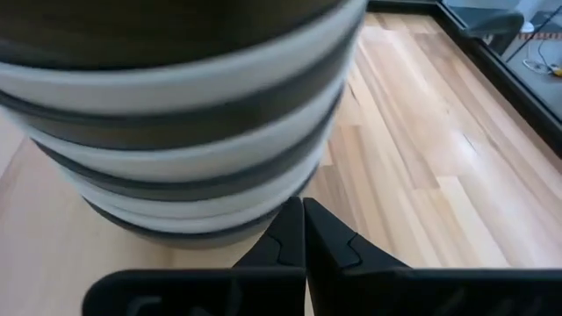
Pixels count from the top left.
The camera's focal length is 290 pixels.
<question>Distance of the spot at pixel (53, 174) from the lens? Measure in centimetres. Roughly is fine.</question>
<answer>The depth of the spot at pixel (53, 174) is 23 cm.</answer>
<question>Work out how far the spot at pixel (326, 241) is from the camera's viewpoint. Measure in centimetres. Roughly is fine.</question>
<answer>From the viewpoint of this photo, the spot at pixel (326, 241) is 7 cm away.</answer>
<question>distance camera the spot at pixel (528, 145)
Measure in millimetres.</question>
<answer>Looking through the camera, the spot at pixel (528, 145) is about 313 mm away.</answer>
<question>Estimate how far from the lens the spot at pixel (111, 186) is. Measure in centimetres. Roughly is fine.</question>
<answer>From the lens, the spot at pixel (111, 186) is about 11 cm away.</answer>
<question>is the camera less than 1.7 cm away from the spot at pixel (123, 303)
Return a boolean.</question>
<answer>false</answer>
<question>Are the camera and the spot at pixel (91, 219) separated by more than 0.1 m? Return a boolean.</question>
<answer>true</answer>
